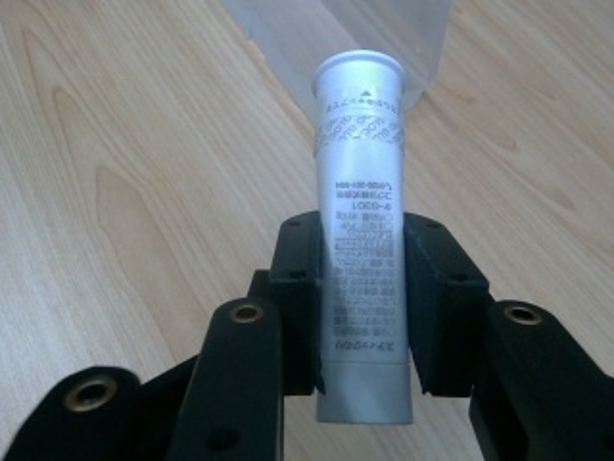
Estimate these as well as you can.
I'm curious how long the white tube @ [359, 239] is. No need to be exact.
4 inches
